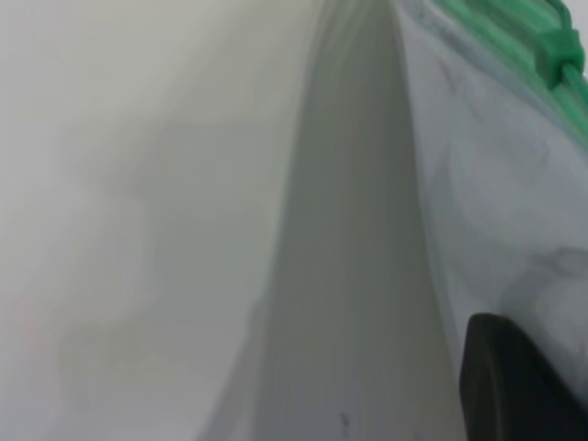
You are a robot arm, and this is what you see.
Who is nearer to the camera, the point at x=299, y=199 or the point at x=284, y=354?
the point at x=284, y=354
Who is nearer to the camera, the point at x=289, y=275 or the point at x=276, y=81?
the point at x=289, y=275
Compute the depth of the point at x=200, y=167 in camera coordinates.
roughly 247 mm
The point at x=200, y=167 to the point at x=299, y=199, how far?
roughly 47 mm
